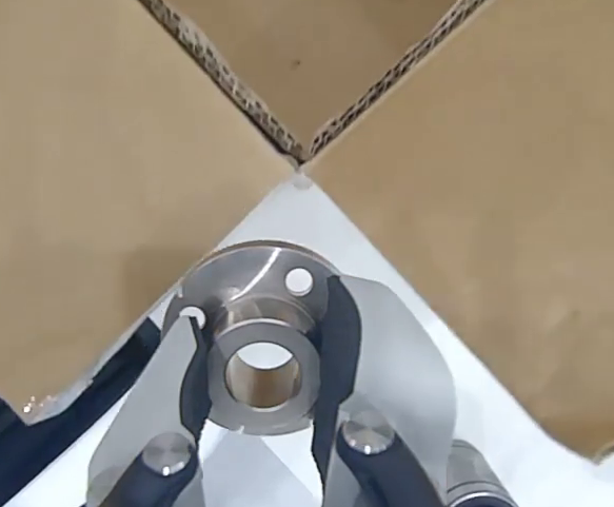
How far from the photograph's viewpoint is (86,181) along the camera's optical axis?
164 millimetres

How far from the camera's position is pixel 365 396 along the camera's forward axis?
0.098 meters

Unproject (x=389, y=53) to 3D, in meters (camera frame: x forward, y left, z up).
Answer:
(0.317, -0.046, 0.118)

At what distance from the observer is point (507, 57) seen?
16.3 cm

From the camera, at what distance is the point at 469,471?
1.003 ft

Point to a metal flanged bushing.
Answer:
[256,351]

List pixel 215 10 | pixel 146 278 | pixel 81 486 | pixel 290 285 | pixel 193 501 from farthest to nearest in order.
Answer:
pixel 81 486
pixel 215 10
pixel 146 278
pixel 290 285
pixel 193 501

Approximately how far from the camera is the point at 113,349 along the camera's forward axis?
0.533ft

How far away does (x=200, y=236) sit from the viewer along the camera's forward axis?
0.167 m

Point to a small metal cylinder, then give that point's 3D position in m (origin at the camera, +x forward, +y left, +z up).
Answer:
(479, 491), at (0.283, -0.100, -0.139)

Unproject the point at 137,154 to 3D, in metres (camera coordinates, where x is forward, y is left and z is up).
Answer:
(0.167, 0.057, 0.032)

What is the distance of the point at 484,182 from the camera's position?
153 mm

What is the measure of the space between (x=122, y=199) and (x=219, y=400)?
0.253ft

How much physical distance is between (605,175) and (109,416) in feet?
1.975

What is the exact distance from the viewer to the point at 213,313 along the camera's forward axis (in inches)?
5.12

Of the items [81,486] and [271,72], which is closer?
[271,72]

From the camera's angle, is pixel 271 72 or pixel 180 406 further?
pixel 271 72

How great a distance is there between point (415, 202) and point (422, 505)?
4.00 inches

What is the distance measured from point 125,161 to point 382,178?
0.274ft
